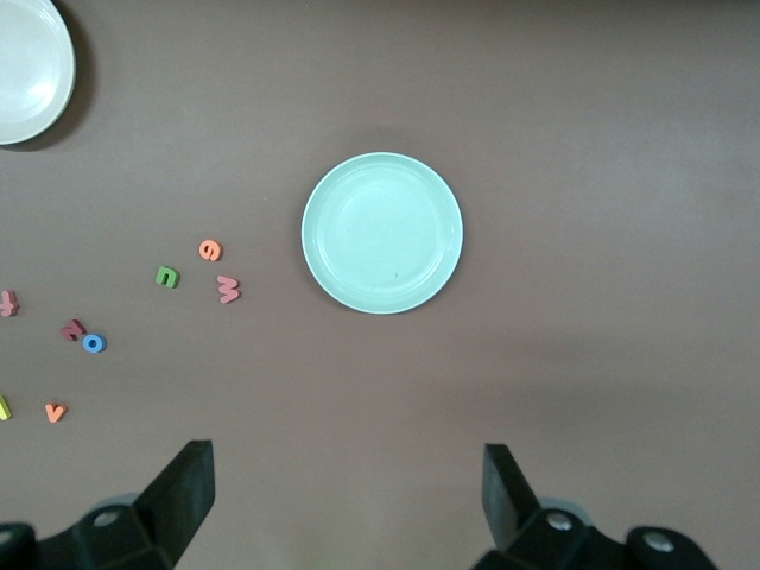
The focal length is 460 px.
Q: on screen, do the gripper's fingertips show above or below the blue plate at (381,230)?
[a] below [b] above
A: [a] below
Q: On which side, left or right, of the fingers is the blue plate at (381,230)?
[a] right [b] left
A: [a] right
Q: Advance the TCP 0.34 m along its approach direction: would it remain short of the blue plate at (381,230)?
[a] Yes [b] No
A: [a] Yes
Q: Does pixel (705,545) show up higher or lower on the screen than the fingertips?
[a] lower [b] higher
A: [a] lower
